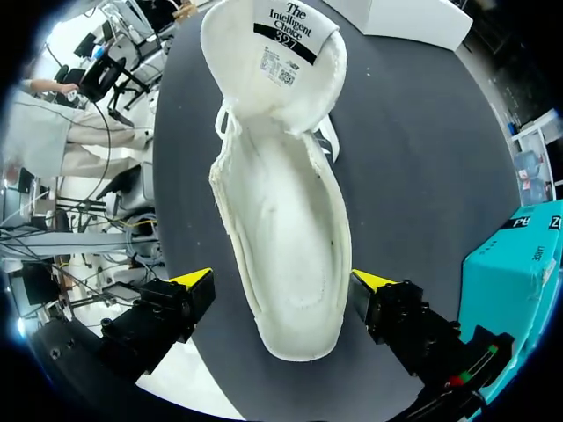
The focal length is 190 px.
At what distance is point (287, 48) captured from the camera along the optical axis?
65 mm

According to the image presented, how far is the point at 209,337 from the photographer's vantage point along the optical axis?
0.199m

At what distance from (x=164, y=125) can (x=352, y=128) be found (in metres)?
0.279

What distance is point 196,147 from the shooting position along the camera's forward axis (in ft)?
0.729

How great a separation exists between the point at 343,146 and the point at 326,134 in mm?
23

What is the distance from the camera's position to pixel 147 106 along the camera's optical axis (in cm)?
118.7

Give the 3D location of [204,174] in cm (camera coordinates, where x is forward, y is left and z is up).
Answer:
(21.6, 9.8, 4.1)

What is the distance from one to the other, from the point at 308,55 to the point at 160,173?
0.254m

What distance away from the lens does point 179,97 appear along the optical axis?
239mm

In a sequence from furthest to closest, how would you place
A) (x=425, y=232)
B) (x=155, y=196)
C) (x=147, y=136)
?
(x=147, y=136) > (x=155, y=196) > (x=425, y=232)

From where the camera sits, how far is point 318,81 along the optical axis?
0.067 metres

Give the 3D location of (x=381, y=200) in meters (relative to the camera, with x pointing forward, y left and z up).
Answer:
(0.186, -0.109, 0.007)

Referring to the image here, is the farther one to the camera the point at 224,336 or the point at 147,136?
the point at 147,136

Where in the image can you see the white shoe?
(281,201)

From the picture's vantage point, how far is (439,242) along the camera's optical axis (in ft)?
0.558

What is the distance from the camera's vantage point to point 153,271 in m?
0.710

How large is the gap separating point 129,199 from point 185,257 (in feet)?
2.885

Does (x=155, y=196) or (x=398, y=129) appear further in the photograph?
(x=155, y=196)
